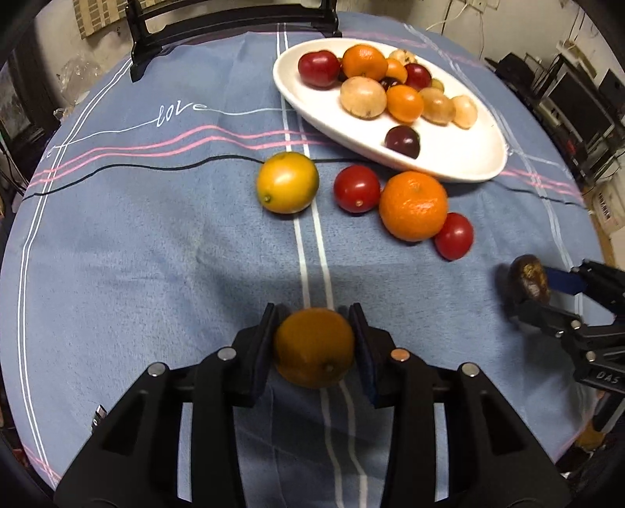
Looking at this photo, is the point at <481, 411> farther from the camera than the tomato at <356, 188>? No
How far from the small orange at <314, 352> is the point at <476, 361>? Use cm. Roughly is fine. About 12 centimeters
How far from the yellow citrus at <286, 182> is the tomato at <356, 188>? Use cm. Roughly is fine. About 4 centimeters
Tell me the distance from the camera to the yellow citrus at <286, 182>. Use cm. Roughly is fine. About 13 centimeters
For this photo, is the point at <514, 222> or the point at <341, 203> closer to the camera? The point at <341, 203>
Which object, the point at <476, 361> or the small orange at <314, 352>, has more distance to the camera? The point at <476, 361>
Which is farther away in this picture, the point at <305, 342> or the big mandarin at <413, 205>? The big mandarin at <413, 205>
